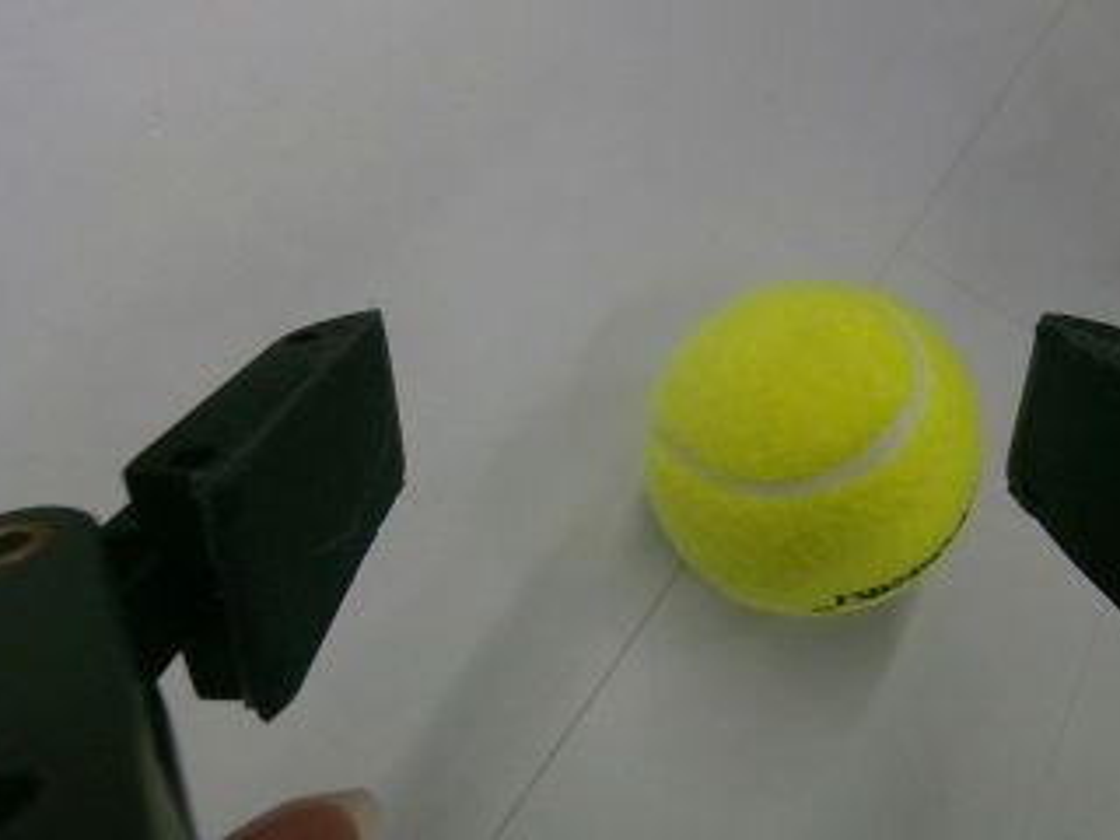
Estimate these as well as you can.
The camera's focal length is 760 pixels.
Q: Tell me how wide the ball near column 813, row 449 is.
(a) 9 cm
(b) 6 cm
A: b
